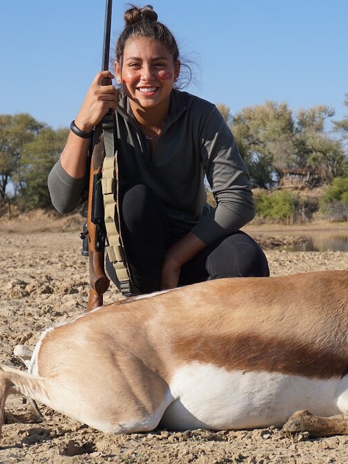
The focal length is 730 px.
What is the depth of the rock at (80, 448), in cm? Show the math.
Endpoints: (63, 449), (95, 449)
Actual span ≈ 16.5 cm
Span in pixels = 95 - 63 = 32 px
Depth = focal length · actual span / span in pixels = 730 · 16.5 / 32 = 376.4 cm
